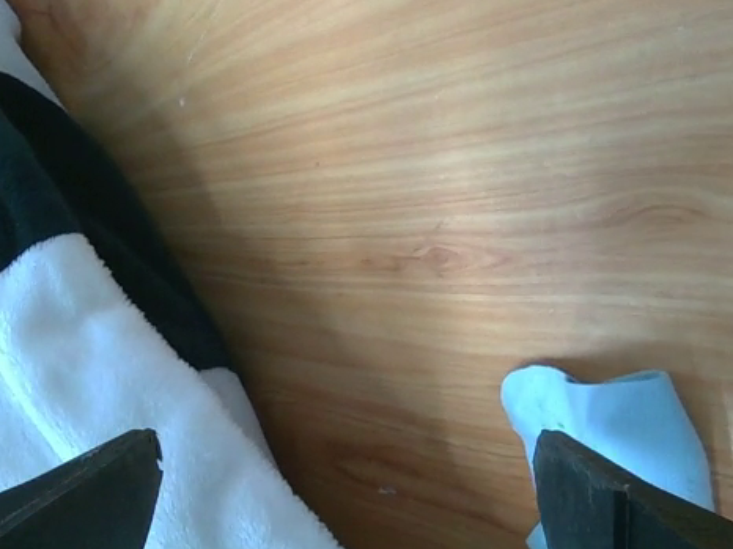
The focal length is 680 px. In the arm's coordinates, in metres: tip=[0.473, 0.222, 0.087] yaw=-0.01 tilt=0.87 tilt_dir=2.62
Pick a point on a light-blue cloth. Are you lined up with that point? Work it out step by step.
Light-blue cloth: at (625, 416)
Where the gripper would land if lowered vertically: (506, 359)
Gap right in the image ≈ 0.039 m
Gap up in the image ≈ 0.002 m
Image right, in the arm's axes = (cos(yaw), sin(yaw)) = (cos(-0.01), sin(-0.01)) = (1.000, -0.010)
Image up, in the arm's axes = (-sin(yaw), cos(yaw)) = (0.010, 1.000)
Move = gap right × image right + gap up × image up = 0.039 × (1.000, -0.010) + 0.002 × (0.010, 1.000) = (0.039, 0.002) m
Target = tip + move = (0.473, 0.222) + (0.039, 0.002) = (0.512, 0.224) m
Length of the move = √(0.039² + 0.002²) = 0.039 m
Lined up (within 0.02 m)? 0.039 ≥ 0.02, so no
